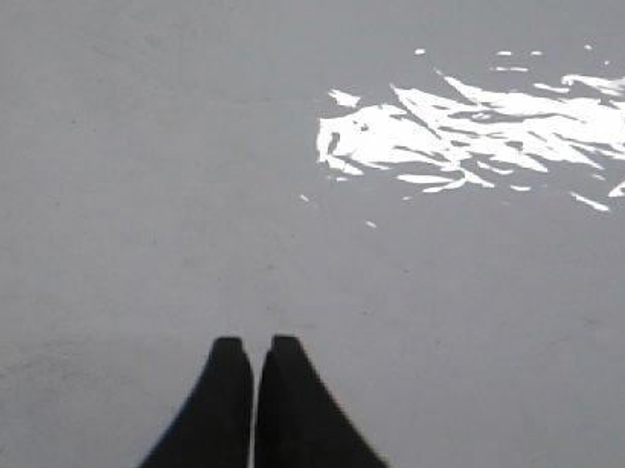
The point at [328, 124] lies at roughly twenty-two centimetres from the camera.
The point at [63, 232] lies at roughly twenty-one centimetres from the camera.
The point at [461, 16] lies at roughly twenty-three centimetres from the camera.
The point at [69, 246] lies at roughly twenty-one centimetres from the camera.
The point at [403, 352] lies at roughly twenty-one centimetres from the camera.
The point at [517, 406] lies at roughly twenty centimetres from the camera.
The point at [331, 26] sits twenty-three centimetres from the camera.
The distance of the point at [403, 352] from the point at [331, 26] is about ten centimetres.
